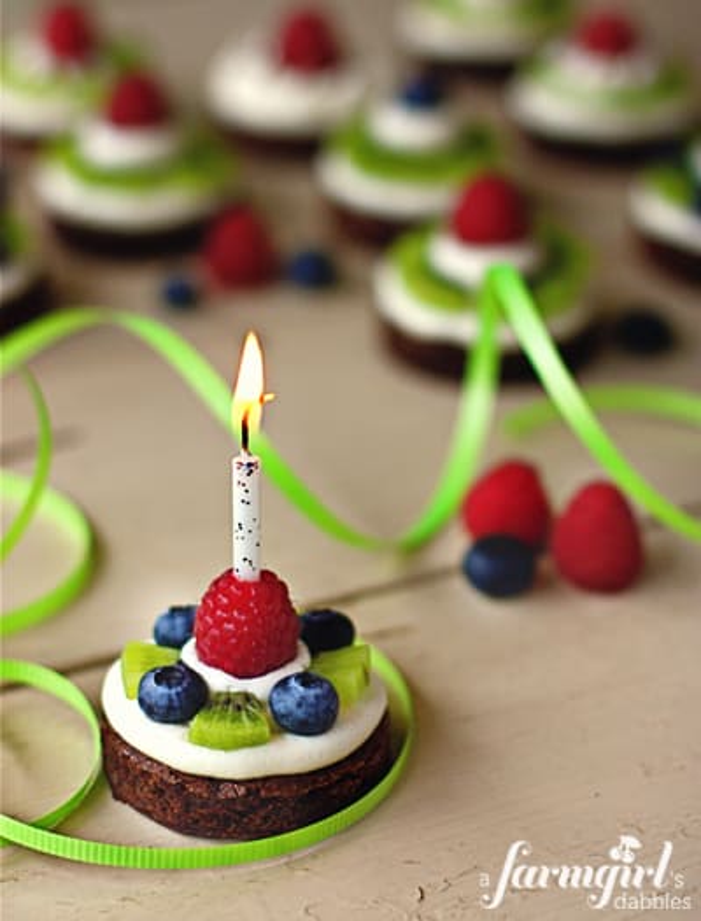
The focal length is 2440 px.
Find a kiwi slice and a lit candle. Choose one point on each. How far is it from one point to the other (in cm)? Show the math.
Kiwi slice: pixel (230, 722), depth ≈ 48.0 cm
Lit candle: pixel (247, 463), depth ≈ 45.6 cm
Gap across the image ≈ 5.1 cm
Depth gap = 48.0 - 45.6 = 2.4 cm
Straight-line distance = √(gap across the image² + depth gap²) = √(5.1² + 2.4²) = 5.6 cm
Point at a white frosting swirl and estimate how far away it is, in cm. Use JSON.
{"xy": [246, 757], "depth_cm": 48.0}
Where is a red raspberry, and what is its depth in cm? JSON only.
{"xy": [598, 540], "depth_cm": 56.3}
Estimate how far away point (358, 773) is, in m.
0.49
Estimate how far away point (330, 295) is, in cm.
72.5
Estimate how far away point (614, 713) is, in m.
0.53
